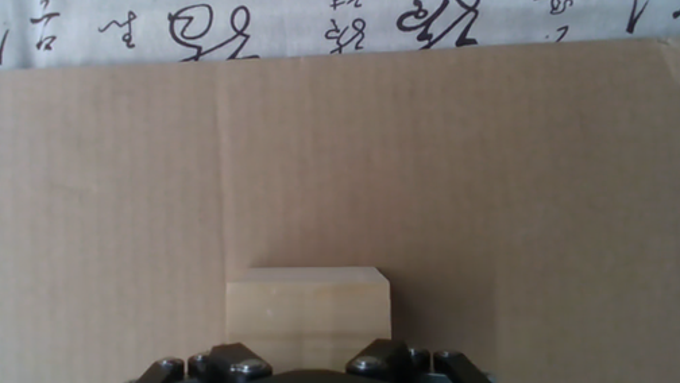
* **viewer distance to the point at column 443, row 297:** 28.2 cm
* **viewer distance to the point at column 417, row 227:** 28.3 cm
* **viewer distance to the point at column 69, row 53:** 28.8 cm
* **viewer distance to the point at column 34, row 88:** 28.4 cm
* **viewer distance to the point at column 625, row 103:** 28.9 cm
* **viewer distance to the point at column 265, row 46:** 29.0 cm
